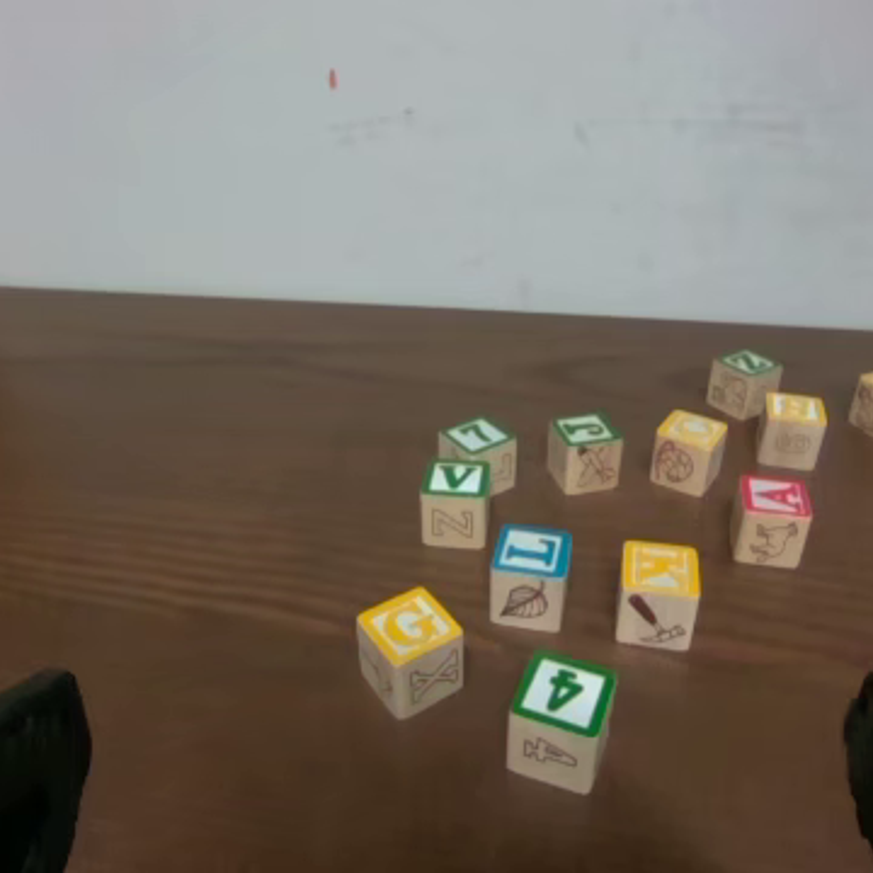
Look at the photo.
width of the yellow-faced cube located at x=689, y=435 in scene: 3 centimetres
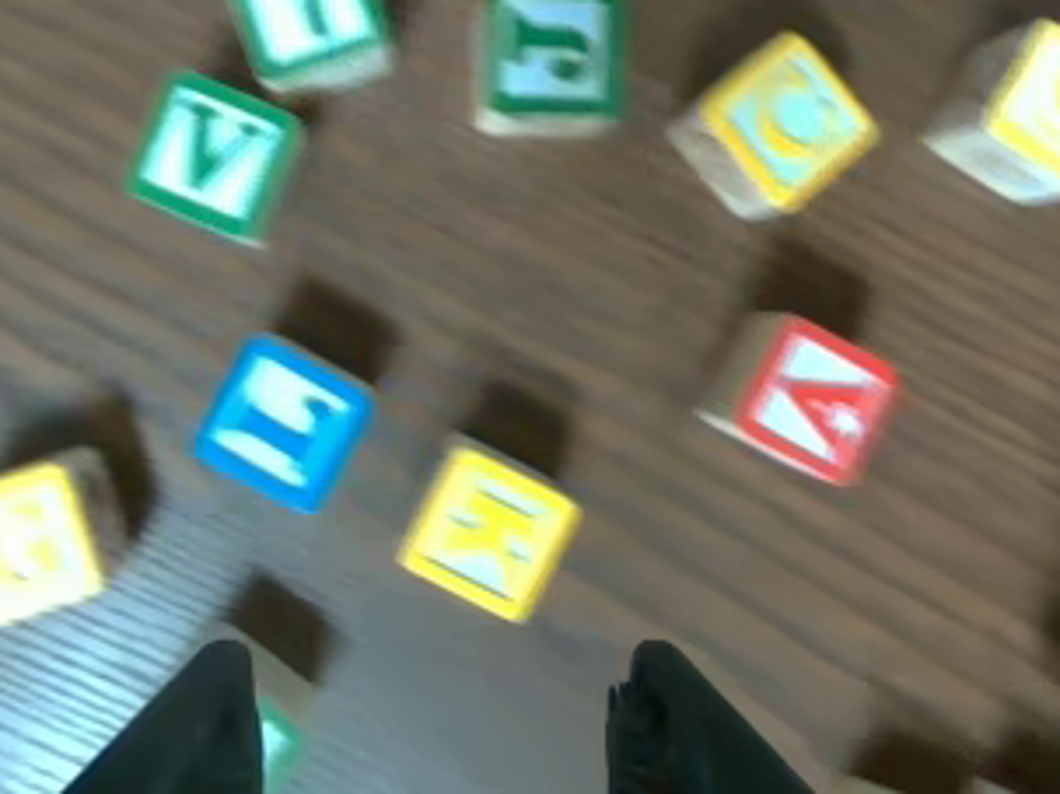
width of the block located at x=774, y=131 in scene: 4 centimetres
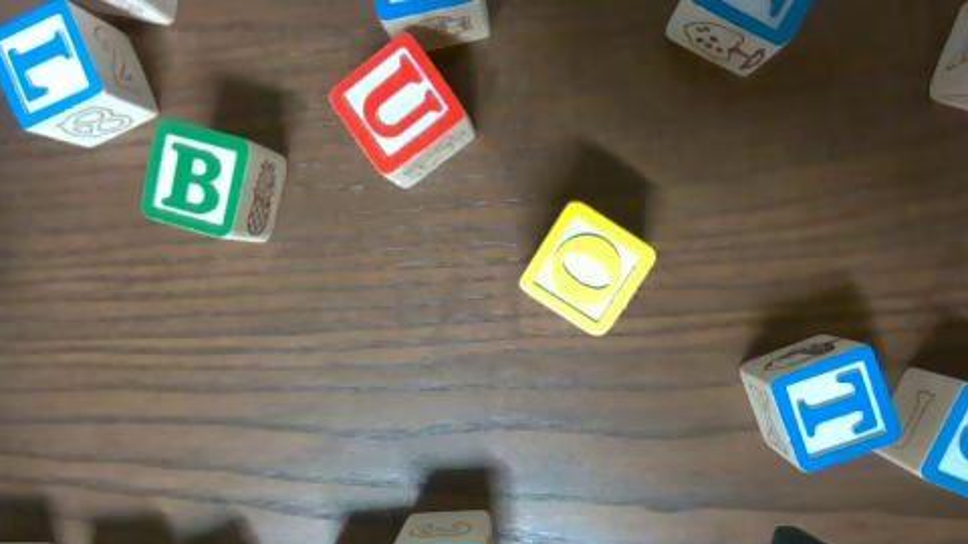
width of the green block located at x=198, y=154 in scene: 3 centimetres
